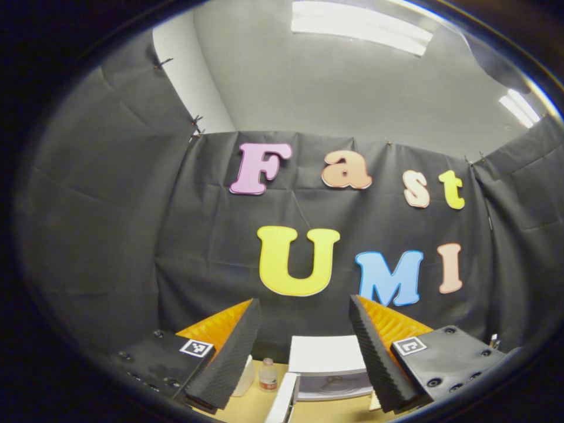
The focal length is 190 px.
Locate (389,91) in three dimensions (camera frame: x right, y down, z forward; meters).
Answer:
(1.114, -1.517, 1.399)

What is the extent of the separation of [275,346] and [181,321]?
18.17 inches

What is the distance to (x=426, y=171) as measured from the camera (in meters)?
0.871

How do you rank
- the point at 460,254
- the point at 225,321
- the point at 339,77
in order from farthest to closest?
the point at 339,77 → the point at 460,254 → the point at 225,321

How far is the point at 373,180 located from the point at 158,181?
1.100 meters

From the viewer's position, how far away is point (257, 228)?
0.822m

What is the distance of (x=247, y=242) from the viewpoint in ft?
2.607

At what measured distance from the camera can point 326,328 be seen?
63.8 cm

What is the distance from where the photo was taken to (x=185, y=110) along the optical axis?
89.1 cm

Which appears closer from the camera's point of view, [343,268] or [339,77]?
[343,268]

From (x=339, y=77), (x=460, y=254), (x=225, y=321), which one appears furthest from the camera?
(x=339, y=77)

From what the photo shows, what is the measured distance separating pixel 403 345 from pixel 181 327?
987 millimetres

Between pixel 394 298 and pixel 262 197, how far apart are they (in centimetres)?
83.0

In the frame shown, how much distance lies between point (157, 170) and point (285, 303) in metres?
0.922

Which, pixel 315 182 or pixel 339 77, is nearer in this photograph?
pixel 315 182

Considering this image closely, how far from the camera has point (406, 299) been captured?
2.099 feet

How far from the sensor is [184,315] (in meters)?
0.668

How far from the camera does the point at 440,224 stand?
0.753m

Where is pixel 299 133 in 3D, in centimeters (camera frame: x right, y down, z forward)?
(9.1, -52.8, 102.1)

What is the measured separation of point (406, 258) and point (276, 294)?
2.058ft

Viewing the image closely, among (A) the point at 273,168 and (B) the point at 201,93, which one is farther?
(B) the point at 201,93

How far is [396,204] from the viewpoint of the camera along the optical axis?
2.676 feet

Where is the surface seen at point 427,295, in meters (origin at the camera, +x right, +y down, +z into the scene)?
(0.703, 0.473, 0.627)
